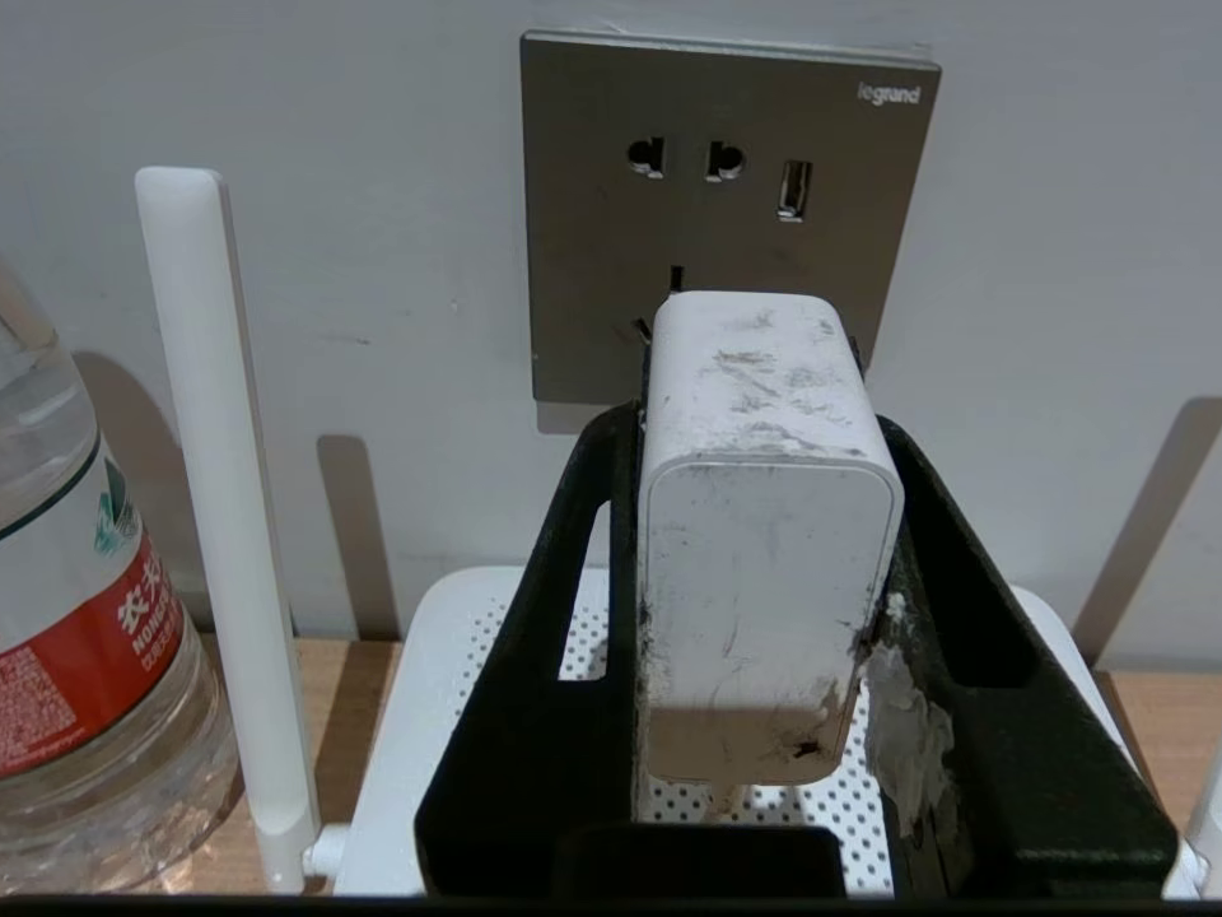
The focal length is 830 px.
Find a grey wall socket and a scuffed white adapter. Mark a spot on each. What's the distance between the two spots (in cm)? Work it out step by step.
Grey wall socket: at (727, 190), depth ≈ 18.4 cm
Scuffed white adapter: at (766, 536), depth ≈ 9.8 cm
Difference in the image plane ≈ 7.0 cm
Depth difference = 18.4 − 9.8 = 8.6 cm
Straight-line distance = √(difference in the image plane² + depth difference²) = √(7.0² + 8.6²) = 11.1 cm
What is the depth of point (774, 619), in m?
0.105
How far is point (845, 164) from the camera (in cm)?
18.1
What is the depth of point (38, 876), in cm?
19.3
